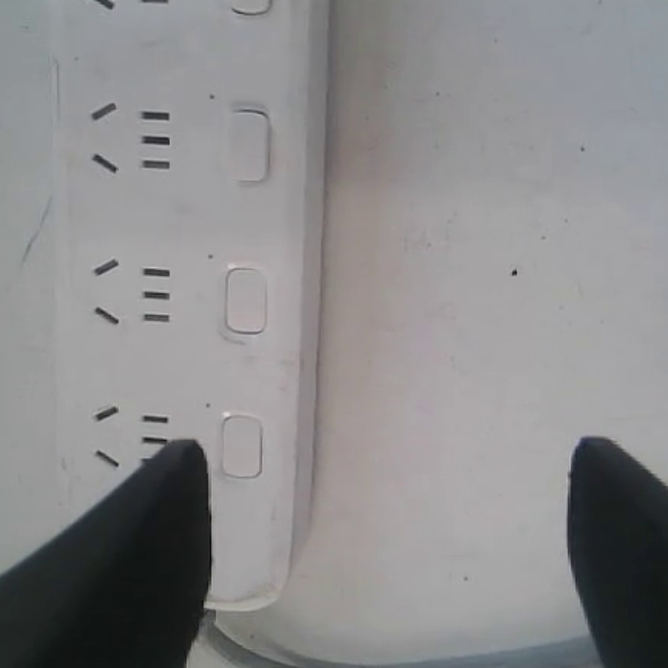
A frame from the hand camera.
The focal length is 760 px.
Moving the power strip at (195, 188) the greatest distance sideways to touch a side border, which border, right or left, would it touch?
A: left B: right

B

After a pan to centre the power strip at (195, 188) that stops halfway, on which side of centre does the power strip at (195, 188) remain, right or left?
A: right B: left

B

